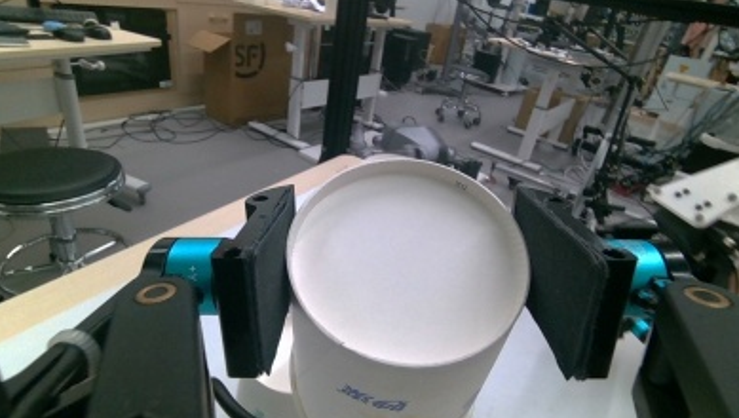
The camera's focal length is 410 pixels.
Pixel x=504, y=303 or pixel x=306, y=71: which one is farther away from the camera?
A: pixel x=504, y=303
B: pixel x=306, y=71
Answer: B: pixel x=306, y=71
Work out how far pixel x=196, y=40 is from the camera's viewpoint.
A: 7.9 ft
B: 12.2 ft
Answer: A: 7.9 ft
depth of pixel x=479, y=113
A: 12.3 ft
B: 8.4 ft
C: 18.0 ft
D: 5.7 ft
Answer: A: 12.3 ft
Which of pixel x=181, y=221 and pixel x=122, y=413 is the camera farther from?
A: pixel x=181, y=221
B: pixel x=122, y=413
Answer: A: pixel x=181, y=221
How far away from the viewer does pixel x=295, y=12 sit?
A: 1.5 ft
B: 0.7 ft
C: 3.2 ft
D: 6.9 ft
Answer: D: 6.9 ft
